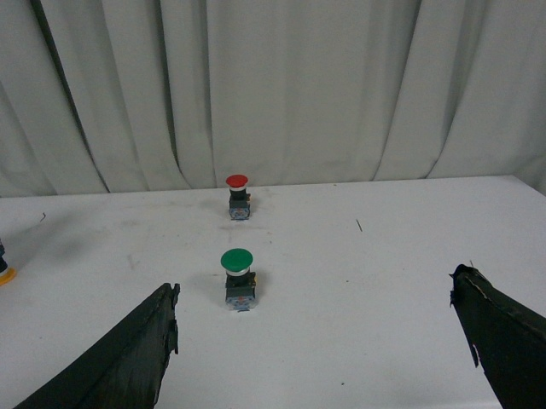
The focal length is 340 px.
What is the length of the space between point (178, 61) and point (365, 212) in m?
0.42

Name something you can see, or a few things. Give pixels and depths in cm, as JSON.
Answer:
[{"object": "red button", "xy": [238, 195], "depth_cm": 58.9}, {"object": "white curtain", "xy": [299, 84], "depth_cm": 59.4}, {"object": "green button", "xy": [238, 276], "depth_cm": 40.8}]

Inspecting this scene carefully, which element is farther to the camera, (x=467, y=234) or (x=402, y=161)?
(x=402, y=161)

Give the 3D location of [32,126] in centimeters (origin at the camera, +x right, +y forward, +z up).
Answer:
(-44.1, 61.5, 15.1)

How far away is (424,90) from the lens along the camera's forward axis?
60.2 centimetres

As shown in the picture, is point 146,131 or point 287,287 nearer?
point 287,287

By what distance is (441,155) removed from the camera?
689mm

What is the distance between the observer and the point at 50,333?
0.42 meters

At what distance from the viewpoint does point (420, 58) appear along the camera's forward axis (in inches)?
22.34

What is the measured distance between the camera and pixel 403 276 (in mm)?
482

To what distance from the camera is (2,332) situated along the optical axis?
16.52 inches

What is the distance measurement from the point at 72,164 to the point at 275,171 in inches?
15.88

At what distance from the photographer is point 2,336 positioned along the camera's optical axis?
1.364ft

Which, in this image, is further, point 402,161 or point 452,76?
point 402,161

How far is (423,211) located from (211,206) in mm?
398

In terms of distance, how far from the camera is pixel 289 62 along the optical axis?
0.57 meters

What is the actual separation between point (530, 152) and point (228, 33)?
2.130ft

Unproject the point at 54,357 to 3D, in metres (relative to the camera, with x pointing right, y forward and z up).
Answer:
(-0.253, 0.388, -0.172)
